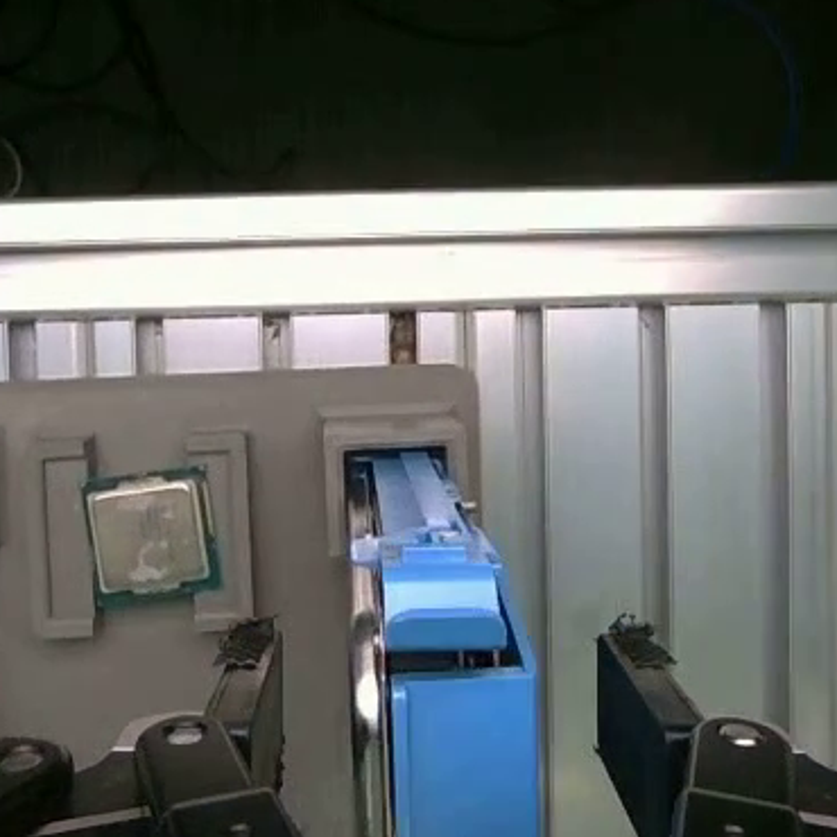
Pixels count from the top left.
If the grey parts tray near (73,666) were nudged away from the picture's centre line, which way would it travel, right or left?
left
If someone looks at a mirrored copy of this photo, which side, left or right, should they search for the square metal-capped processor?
right
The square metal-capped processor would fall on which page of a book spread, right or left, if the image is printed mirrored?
right
